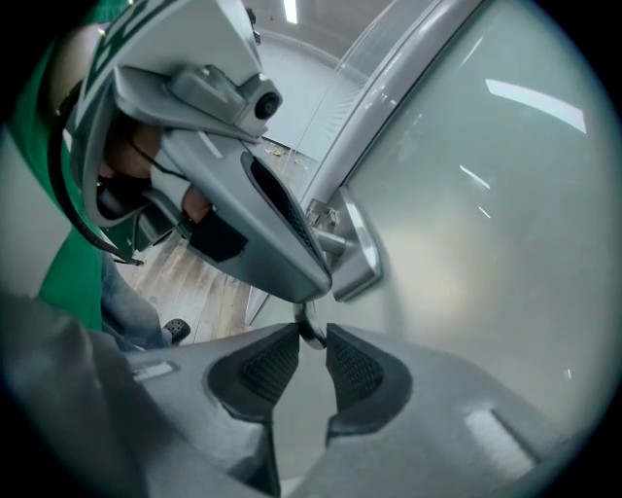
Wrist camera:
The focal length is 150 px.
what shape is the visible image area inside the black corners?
roughly round
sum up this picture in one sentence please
a fisheye view over a grey gripper's jaws shows a second grey gripper device next to a pale, shiny panel with a metal handle on it.
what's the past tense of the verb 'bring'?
brought
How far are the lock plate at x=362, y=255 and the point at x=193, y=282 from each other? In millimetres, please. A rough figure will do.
1300
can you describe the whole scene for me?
two dark-padded gripper jaws sit at the bottom, in front of a pale, glossy panel with a silver frame and metal hardware. on the left, someone in green holds another grey gripper device with a small camera on it. there's a wood-look floor behind, with part of a dark shoe showing.
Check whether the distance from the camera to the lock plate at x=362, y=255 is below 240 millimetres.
yes
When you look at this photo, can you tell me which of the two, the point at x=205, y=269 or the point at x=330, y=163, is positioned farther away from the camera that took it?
point at x=205, y=269
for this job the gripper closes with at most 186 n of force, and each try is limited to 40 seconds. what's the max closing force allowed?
186 n
